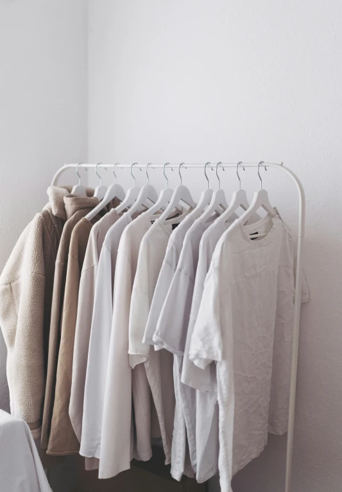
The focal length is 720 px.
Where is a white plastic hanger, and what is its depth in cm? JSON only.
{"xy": [237, 203], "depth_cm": 192.0}
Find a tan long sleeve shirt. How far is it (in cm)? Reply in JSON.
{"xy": [58, 297], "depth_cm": 201.7}
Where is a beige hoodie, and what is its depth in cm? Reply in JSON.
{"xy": [67, 340], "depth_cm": 199.5}
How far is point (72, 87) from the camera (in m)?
2.577
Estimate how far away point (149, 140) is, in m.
2.505
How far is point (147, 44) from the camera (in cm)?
248.8
